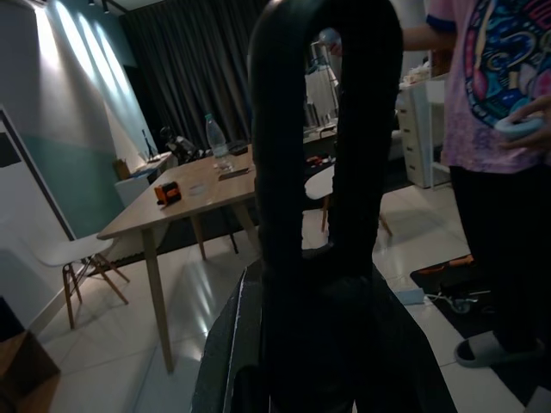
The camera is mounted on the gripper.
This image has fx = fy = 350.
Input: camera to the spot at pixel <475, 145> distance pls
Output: That's 79.8 cm.
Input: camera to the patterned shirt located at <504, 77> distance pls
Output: That's 71.6 cm.
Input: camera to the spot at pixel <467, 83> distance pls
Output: That's 78.6 cm.
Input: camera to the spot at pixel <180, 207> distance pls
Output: That's 131.1 cm.
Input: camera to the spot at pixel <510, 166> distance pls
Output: That's 73.5 cm.
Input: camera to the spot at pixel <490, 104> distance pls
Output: That's 74.7 cm.
